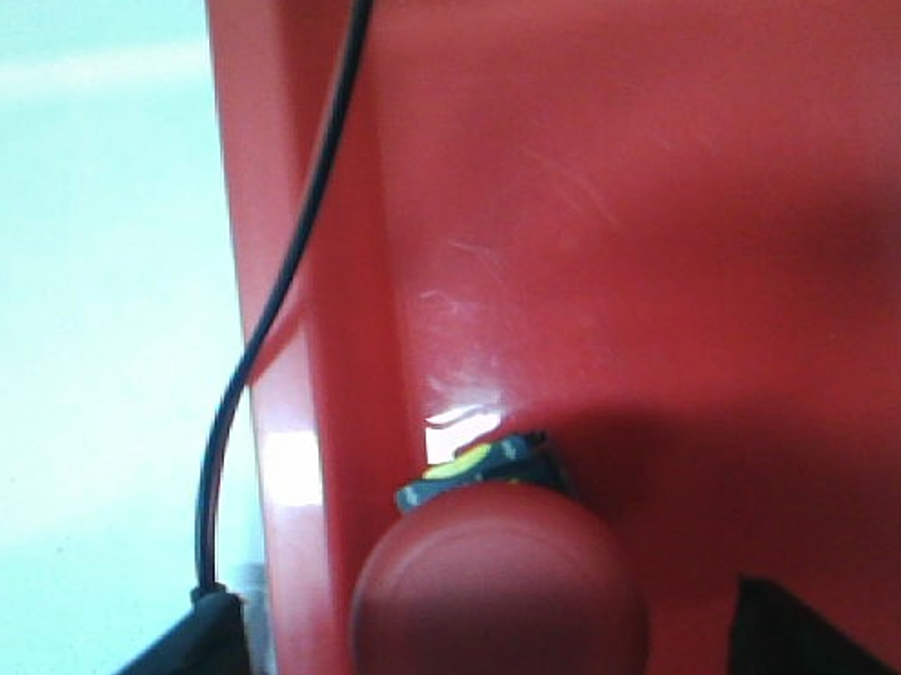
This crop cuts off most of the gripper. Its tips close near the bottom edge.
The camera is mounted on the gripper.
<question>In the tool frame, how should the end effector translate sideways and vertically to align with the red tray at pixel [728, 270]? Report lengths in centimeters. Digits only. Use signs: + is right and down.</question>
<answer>(+4.6, -3.4)</answer>
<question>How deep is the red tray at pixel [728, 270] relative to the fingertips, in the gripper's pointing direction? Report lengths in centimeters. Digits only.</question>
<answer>8.4</answer>
